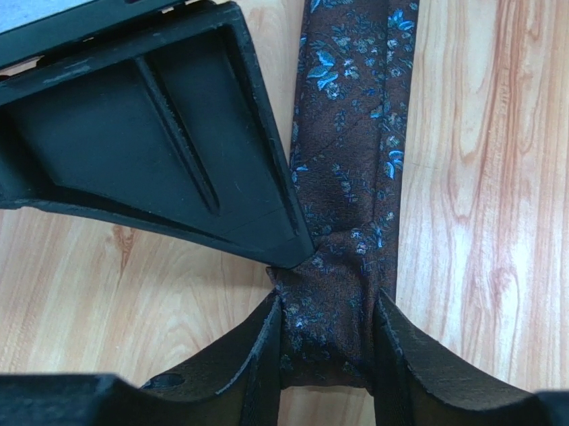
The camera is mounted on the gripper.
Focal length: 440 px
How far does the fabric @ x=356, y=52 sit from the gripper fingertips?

8.7 cm

